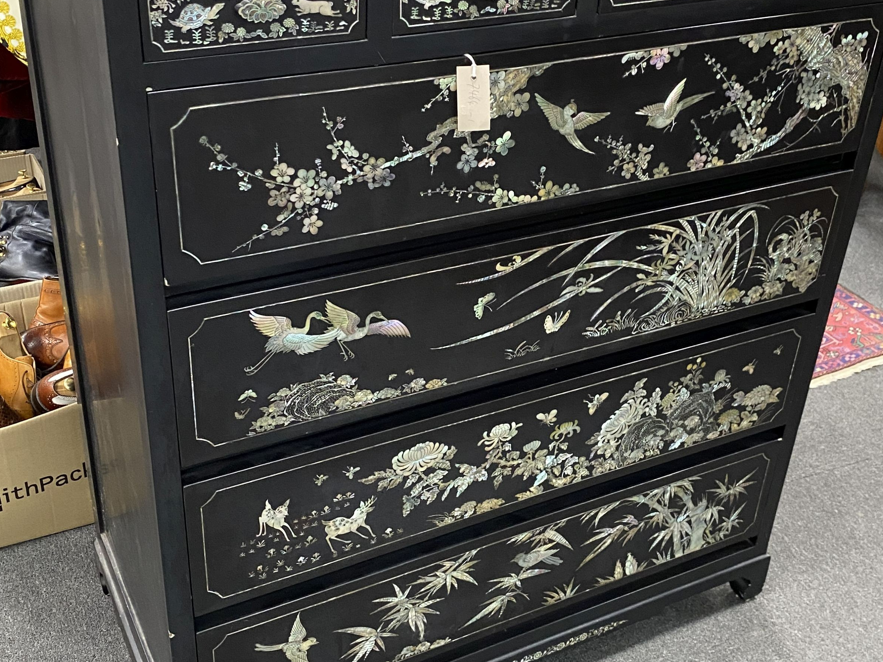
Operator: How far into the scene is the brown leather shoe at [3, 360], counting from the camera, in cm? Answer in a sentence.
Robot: The range from the camera to the brown leather shoe at [3, 360] is 227 cm.
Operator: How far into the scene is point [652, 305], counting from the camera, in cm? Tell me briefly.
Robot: The range from the camera to point [652, 305] is 189 cm.
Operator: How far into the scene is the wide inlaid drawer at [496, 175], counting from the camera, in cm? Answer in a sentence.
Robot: The range from the camera to the wide inlaid drawer at [496, 175] is 164 cm.
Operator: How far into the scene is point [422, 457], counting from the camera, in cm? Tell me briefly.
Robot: The range from the camera to point [422, 457] is 179 cm.
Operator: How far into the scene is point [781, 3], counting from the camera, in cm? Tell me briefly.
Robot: The range from the camera to point [781, 3] is 175 cm.
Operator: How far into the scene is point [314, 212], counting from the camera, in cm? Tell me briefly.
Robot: The range from the camera to point [314, 212] is 154 cm.
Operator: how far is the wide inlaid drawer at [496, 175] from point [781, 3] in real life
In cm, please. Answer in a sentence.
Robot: The vector from point [781, 3] to the wide inlaid drawer at [496, 175] has a length of 43 cm.
